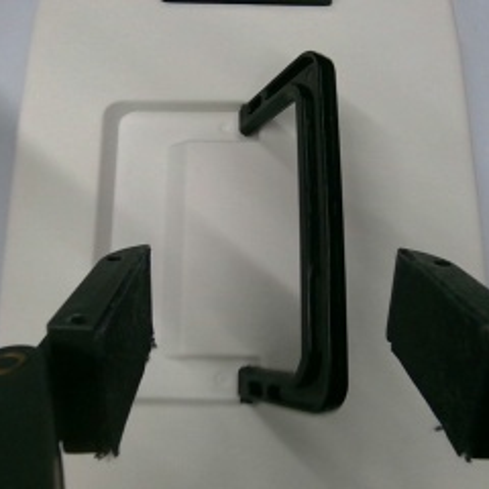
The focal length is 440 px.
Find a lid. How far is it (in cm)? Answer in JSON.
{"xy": [408, 153], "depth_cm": 17.3}
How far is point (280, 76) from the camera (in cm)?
14.8
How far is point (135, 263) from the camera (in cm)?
9.2
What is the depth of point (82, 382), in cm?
7.0
